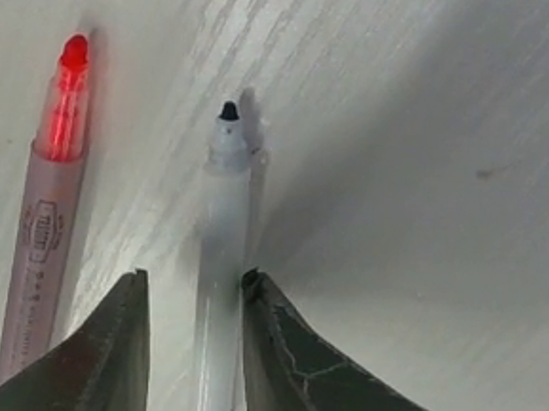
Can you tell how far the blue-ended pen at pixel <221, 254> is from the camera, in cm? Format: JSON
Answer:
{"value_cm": 14.8}
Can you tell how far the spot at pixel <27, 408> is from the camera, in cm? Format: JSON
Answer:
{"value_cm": 7.9}
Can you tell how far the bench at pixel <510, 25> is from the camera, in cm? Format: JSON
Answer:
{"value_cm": 11.5}
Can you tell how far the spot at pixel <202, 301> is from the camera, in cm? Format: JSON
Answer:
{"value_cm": 15.6}
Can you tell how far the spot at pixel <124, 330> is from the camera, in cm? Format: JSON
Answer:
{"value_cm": 10.9}
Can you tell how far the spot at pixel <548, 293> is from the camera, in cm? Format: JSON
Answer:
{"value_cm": 13.4}
